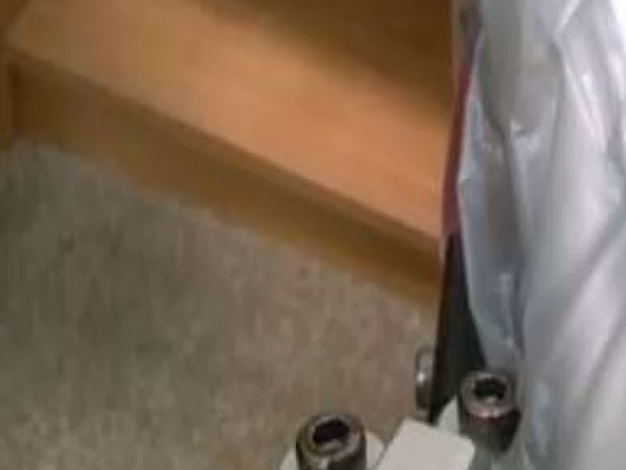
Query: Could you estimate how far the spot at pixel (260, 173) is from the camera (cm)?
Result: 47.2 centimeters
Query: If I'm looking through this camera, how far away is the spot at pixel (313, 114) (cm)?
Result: 48.8 centimeters
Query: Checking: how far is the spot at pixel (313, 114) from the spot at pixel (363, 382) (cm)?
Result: 12.6 centimeters
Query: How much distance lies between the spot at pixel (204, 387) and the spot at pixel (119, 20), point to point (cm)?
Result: 16.8 centimeters
